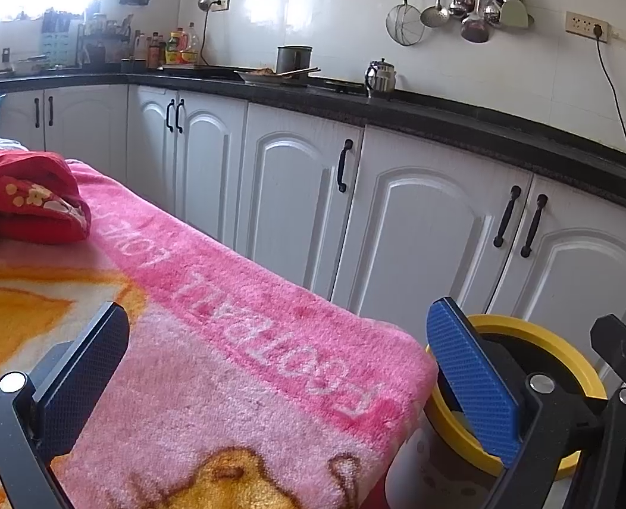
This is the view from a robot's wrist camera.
Query: At which pixel can you see a pink blanket, and how far away, in cm?
Result: (215, 305), 35.8 cm
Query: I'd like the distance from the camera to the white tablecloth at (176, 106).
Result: I don't see any white tablecloth in this image.
Query: I want the one farther from the camera, point (450, 43) or point (328, 88).
Result: Point (328, 88).
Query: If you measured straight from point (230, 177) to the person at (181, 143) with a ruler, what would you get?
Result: This photo doesn't show any person.
Query: What depth would a depth sensor at the camera report for point (56, 248)?
Result: 37.1 cm.
